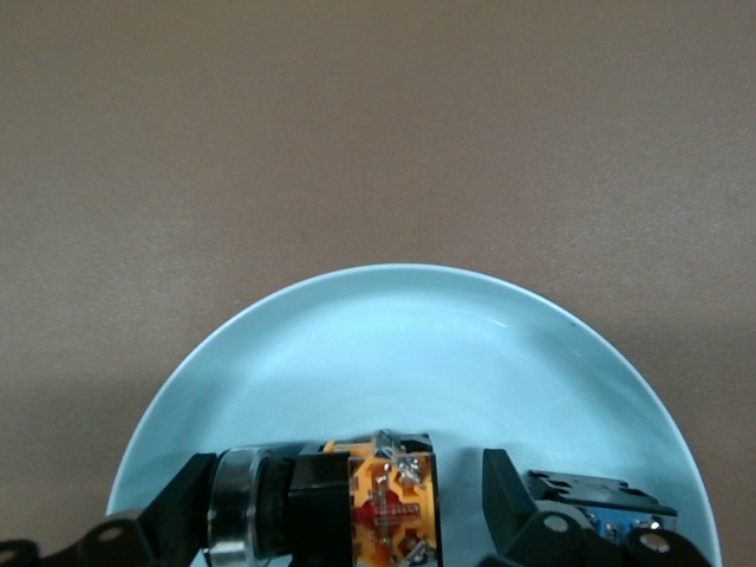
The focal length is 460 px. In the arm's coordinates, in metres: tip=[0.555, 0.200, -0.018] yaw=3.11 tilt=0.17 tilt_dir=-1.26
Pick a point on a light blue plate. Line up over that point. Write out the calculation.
Light blue plate: at (457, 354)
Where the gripper would land: (353, 462)
Gap right in the picture ~ 0.038 m
Gap up in the picture ~ 0.038 m
Picture right, in the arm's axes = (cos(yaw), sin(yaw)) = (cos(3.11), sin(3.11)) = (-1.000, 0.032)
Picture up, in the arm's axes = (-sin(yaw), cos(yaw)) = (-0.032, -1.000)
Move = gap right * picture right + gap up * picture up = 0.038 * (-1.000, 0.032) + 0.038 * (-0.032, -1.000) = (-0.039, -0.037) m
Goal = tip + move = (0.555, 0.200) + (-0.039, -0.037) = (0.516, 0.163) m
Length of the move = sqrt((-0.039)**2 + (-0.037)**2) = 0.054 m
Lined up before the move (within 0.02 m)? 0.054 >= 0.02, so no
